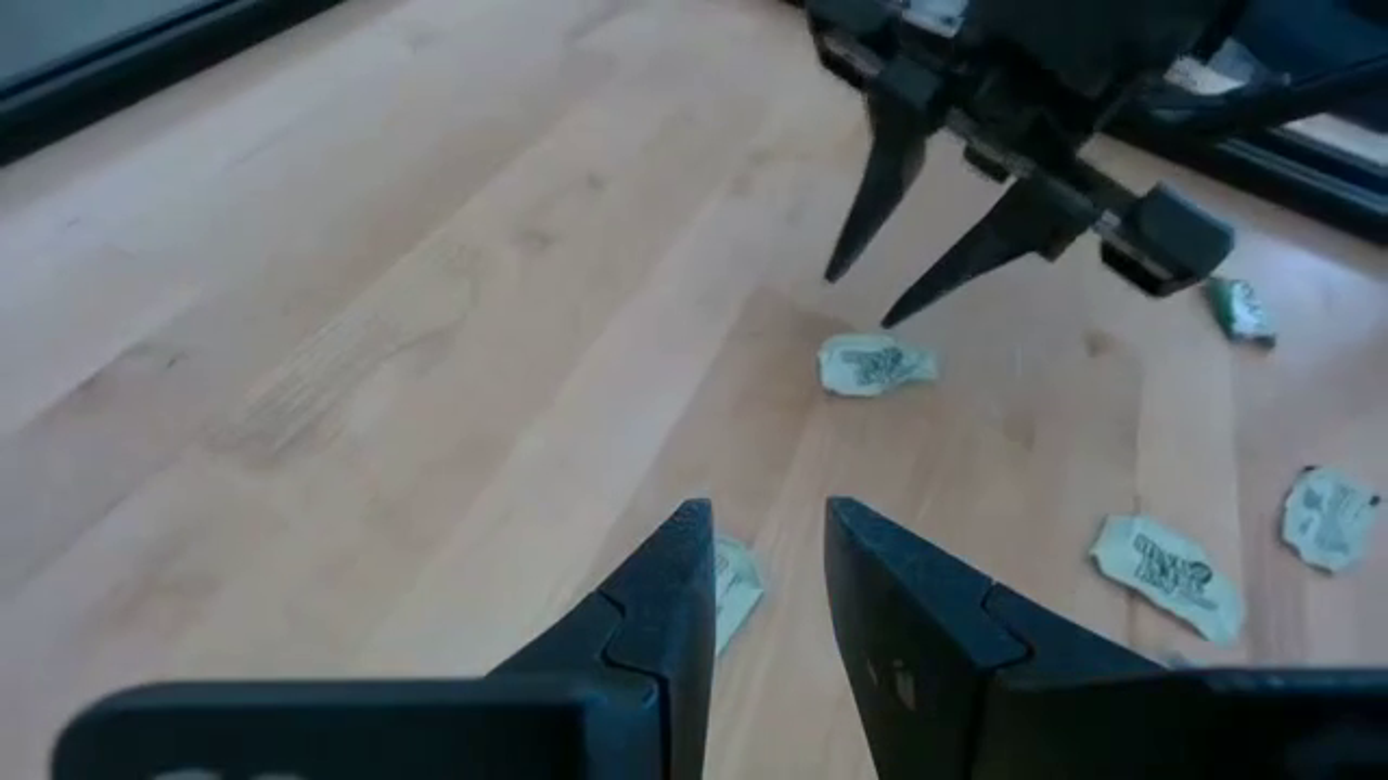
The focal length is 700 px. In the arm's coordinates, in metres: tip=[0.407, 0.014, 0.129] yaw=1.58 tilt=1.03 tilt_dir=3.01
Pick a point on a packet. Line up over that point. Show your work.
Packet: at (736, 590)
Going straight down, the gripper lands at: (641, 719)
Offset right in the image ≈ 0.029 m
Offset up in the image ≈ 0.041 m
Image right, in the arm's axes = (cos(yaw), sin(yaw)) = (cos(1.58), sin(1.58)) = (-0.009, 1.000)
Image up, in the arm's axes = (-sin(yaw), cos(yaw)) = (-1.000, -0.009)
Move = offset right × image right + offset up × image up = 0.029 × (-0.009, 1.000) + 0.041 × (-1.000, -0.009) = (-0.041, 0.029) m
New position = tip + move = (0.407, 0.014) + (-0.041, 0.029) = (0.366, 0.043) m
Distance to move = √((-0.041)² + 0.029²) = 0.050 m
Lined up before moving (within 0.02 m)? 0.050 ≥ 0.02, so no
